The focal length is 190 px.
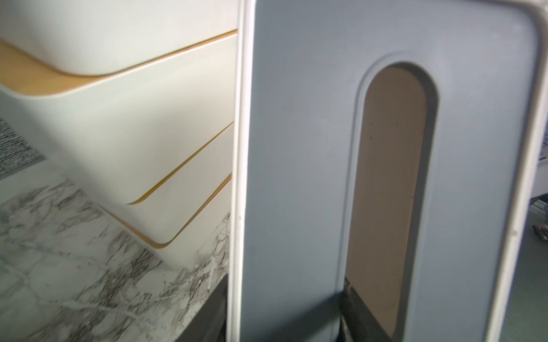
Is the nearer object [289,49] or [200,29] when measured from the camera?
[289,49]

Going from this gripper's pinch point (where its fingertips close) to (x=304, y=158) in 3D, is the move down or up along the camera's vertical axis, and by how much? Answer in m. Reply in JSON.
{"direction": "up", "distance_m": 0.056}

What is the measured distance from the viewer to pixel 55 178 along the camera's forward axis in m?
0.35

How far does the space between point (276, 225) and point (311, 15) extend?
0.07m

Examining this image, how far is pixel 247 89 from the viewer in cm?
6.2

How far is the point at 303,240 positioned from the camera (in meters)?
0.07

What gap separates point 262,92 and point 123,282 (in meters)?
0.35

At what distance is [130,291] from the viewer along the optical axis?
271mm

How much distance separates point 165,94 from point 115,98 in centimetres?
3.2

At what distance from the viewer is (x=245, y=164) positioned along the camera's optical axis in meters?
0.07

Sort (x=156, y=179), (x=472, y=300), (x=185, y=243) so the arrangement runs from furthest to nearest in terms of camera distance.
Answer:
1. (x=185, y=243)
2. (x=156, y=179)
3. (x=472, y=300)

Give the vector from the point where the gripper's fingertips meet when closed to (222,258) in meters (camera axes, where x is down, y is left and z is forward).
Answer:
(0.082, 0.097, 0.226)

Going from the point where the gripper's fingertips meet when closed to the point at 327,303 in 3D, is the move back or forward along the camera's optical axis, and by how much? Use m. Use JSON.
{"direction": "back", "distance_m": 0.020}

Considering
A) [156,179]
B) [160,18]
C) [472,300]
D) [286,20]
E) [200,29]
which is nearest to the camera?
[286,20]

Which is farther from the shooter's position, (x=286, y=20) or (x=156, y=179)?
(x=156, y=179)

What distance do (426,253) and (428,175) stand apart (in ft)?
0.10

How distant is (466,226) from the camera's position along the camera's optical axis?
7.8 centimetres

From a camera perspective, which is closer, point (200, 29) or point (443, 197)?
point (443, 197)

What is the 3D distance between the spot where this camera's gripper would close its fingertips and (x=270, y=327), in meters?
0.02

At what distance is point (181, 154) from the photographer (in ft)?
0.58

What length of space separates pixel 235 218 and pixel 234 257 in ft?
0.05

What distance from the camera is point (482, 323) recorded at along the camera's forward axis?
0.272 ft

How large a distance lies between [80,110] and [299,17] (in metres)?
0.12

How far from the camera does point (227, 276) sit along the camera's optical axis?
0.09m

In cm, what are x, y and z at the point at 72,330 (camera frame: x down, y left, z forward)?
(18.2, 26.1, 23.8)

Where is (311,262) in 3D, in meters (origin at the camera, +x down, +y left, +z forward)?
(0.032, -0.012, 0.074)

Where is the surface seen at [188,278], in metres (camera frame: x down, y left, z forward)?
(0.150, 0.141, 0.294)
